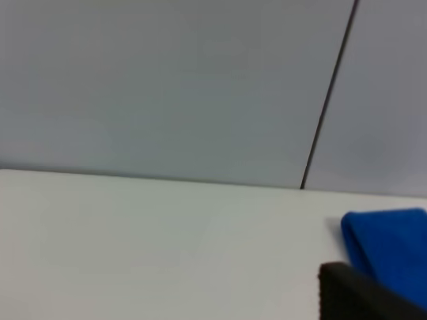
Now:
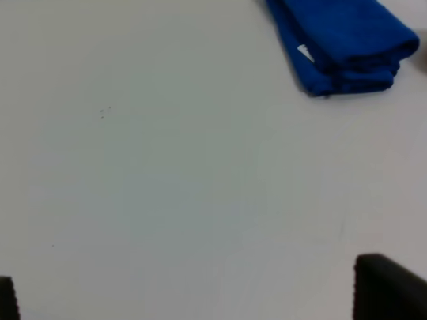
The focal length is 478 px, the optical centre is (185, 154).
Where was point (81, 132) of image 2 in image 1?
out of view
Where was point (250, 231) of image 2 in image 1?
out of view
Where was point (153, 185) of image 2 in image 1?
out of view
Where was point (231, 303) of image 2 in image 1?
out of view
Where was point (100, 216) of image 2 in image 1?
out of view
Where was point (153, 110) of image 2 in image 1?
out of view
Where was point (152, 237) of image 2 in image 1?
out of view
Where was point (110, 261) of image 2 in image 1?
out of view
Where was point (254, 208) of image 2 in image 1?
out of view
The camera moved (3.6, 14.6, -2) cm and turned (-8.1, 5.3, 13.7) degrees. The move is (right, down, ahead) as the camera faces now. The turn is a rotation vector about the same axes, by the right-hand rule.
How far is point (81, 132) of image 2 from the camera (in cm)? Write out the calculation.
Match in image 1: out of view, so can't triangulate
Estimated depth ≈ 39.8 cm
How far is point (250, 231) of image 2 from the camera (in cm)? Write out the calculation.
Match in image 1: out of view, so can't triangulate
Estimated depth ≈ 32.5 cm
